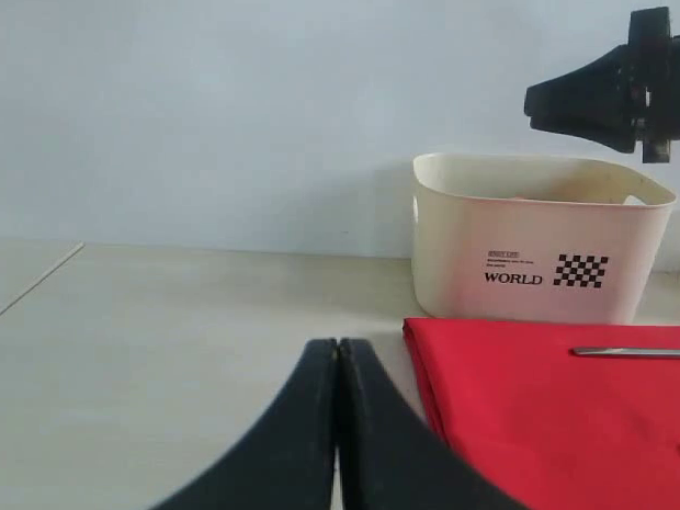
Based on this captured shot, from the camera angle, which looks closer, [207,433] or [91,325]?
[207,433]

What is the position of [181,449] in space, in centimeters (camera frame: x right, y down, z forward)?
(-11.3, 13.8, 39.3)

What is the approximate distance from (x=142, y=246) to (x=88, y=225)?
7.1 centimetres

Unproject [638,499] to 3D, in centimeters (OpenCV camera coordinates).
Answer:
(18.7, 15.3, 34.9)

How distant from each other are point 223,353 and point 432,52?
383mm

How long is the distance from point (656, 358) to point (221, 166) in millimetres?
496

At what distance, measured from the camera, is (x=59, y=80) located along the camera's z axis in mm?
616

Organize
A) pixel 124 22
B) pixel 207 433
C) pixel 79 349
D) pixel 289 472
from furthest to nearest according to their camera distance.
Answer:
pixel 124 22 > pixel 79 349 > pixel 207 433 > pixel 289 472

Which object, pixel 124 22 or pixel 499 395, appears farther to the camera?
pixel 124 22

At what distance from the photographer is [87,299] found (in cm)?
58.3

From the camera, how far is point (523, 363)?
1.536 ft

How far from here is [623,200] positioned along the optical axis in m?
0.604

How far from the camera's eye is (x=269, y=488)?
6.5cm

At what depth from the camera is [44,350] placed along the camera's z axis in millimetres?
498

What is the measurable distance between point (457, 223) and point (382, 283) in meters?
0.148

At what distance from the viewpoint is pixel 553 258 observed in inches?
20.66

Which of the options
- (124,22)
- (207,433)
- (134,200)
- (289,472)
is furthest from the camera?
(134,200)

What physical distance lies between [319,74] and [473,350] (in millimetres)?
340

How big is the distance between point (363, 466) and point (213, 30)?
596mm

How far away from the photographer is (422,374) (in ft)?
1.470

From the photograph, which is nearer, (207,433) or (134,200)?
(207,433)

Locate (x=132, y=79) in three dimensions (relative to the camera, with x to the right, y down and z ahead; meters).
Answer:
(-0.237, -0.200, 0.611)

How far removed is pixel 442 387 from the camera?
0.428m
